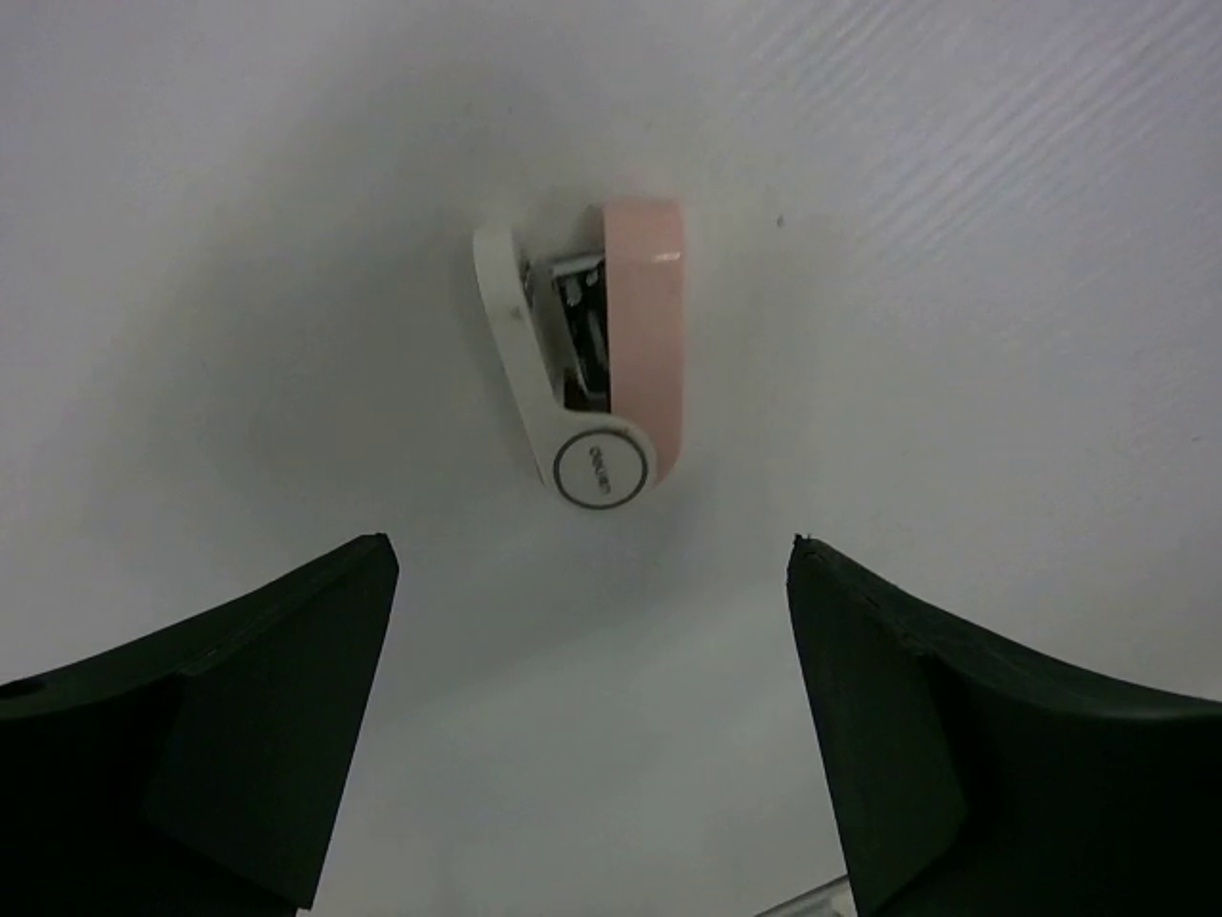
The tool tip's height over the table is 2 inches.
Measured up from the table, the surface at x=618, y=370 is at 1 inch.
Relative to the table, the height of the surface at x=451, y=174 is 0 inches.
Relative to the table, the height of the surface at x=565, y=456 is 1 inch.
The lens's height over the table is 7 inches.
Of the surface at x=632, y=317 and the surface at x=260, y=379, the surface at x=632, y=317 is higher.
